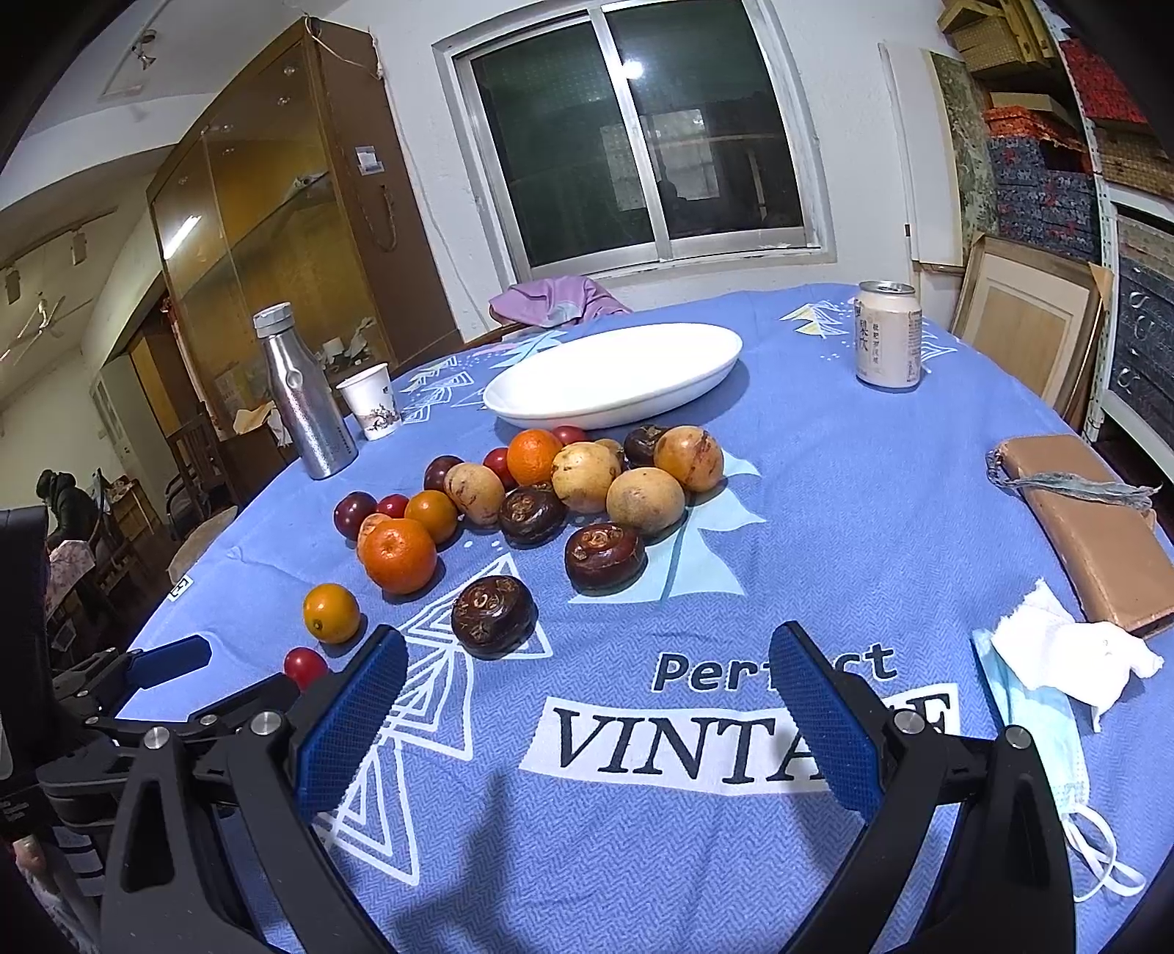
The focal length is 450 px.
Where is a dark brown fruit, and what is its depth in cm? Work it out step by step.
Position in the image: (605, 555)
Edges: (565, 560), (644, 552)
Span in pixels = √((644 − 565)² + (560 − 552)²) = 79 px
Actual span ≈ 4.1 cm
Distance = focal length × actual span ÷ span in pixels = 450 × 4.1 ÷ 79 = 23.4 cm
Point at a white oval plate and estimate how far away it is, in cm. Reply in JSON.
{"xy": [621, 376], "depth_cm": 47.2}
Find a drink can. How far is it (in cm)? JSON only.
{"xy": [886, 310], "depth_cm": 29.1}
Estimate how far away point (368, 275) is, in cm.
112.1
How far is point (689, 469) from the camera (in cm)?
25.6
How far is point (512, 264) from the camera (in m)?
1.542
